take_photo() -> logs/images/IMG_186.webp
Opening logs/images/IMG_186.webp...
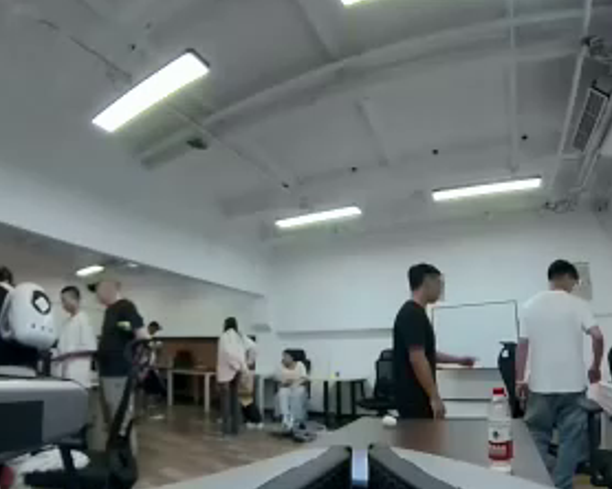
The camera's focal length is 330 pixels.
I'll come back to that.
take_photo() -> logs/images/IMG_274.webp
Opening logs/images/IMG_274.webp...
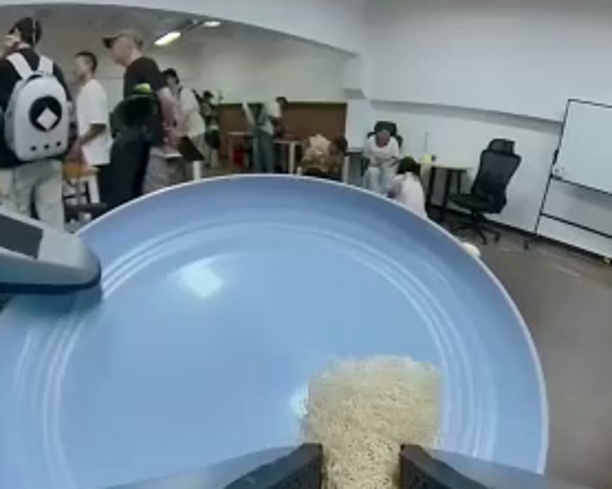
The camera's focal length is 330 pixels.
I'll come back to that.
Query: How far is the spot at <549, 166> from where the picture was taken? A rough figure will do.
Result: 3.1 m
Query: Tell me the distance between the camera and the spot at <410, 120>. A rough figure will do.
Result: 4.4 m
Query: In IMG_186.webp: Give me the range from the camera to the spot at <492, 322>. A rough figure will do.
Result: 3.8 m
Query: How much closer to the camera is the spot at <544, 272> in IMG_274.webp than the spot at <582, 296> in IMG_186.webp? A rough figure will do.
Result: 2.7 m
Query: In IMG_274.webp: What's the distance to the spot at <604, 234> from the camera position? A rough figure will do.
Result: 2.7 m
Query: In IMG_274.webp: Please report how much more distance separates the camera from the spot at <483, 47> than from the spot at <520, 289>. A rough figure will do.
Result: 2.7 m
